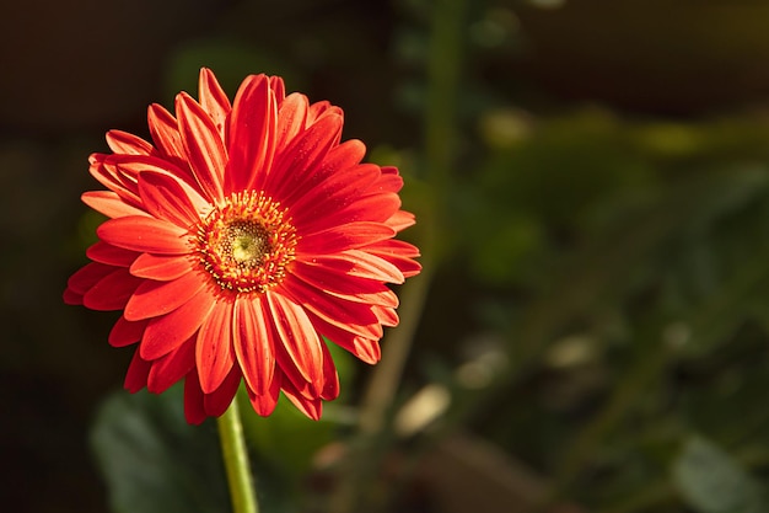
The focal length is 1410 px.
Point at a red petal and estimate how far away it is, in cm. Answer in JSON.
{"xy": [251, 133], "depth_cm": 35.9}
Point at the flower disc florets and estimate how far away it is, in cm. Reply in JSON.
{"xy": [247, 242], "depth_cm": 38.0}
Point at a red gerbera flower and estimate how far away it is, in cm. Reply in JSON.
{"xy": [243, 249], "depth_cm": 37.5}
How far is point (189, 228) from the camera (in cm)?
36.7
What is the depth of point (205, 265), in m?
0.369
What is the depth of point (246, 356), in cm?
35.6
